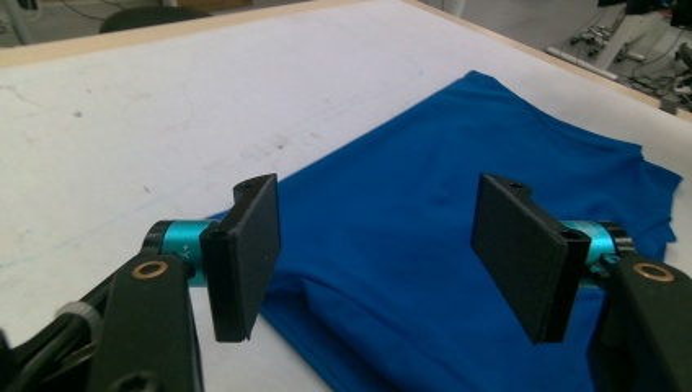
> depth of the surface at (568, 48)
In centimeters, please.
approx. 258.6 centimeters
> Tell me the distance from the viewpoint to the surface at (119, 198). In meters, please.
approx. 0.211 meters
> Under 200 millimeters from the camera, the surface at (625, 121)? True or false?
false
